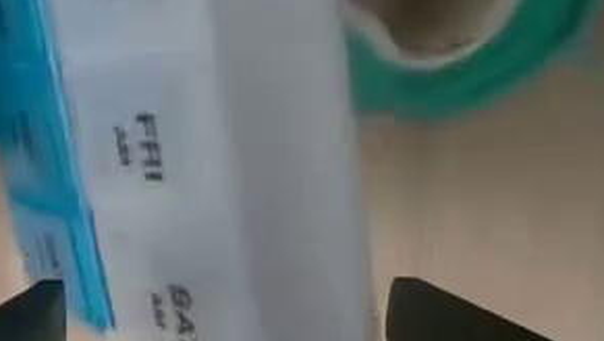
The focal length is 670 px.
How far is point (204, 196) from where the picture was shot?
90mm

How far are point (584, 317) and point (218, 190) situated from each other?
0.13 m

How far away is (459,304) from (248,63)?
0.147ft

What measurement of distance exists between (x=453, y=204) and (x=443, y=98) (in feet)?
0.21

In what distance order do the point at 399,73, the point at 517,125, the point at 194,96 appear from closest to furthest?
the point at 194,96
the point at 399,73
the point at 517,125

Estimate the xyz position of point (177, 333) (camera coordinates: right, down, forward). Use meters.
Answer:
(-0.019, 0.025, 0.101)

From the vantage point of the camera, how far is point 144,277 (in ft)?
0.33

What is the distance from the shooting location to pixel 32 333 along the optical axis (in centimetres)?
8.0

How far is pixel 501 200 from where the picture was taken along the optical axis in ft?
0.59

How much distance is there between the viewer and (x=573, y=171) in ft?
0.59

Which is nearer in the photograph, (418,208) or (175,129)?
(175,129)

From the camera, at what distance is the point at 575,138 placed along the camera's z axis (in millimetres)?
177

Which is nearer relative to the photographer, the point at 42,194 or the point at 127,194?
the point at 127,194

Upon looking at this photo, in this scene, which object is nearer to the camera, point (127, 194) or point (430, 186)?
point (127, 194)

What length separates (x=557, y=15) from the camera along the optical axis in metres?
0.12

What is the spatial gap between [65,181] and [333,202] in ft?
0.16

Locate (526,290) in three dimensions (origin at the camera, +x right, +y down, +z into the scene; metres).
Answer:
(0.055, 0.031, 0.185)

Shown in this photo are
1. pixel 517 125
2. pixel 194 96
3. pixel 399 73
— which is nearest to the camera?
pixel 194 96

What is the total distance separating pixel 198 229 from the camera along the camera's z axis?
92 mm

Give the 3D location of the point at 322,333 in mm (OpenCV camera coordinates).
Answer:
(3, 23, 98)

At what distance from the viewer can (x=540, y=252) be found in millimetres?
183
